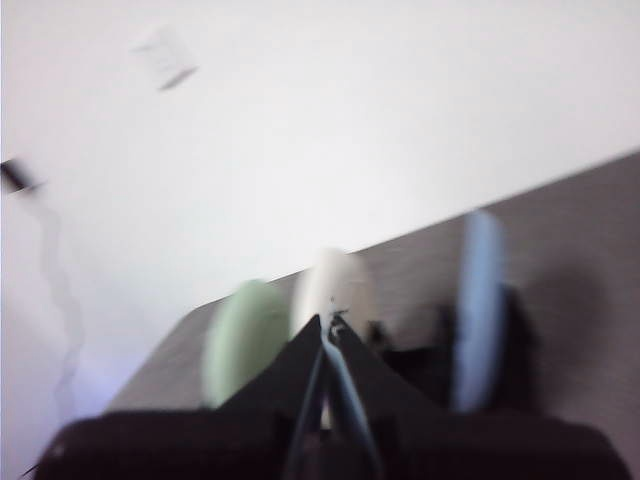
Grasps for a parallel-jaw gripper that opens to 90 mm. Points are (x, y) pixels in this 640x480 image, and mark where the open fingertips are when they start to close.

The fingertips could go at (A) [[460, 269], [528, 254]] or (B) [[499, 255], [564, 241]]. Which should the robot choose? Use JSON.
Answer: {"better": "A", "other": "finger_hits_object"}

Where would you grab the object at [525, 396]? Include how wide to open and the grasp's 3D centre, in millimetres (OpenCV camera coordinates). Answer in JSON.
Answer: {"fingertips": [[457, 288], [526, 267]], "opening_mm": 59, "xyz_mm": [138, 34, 384]}

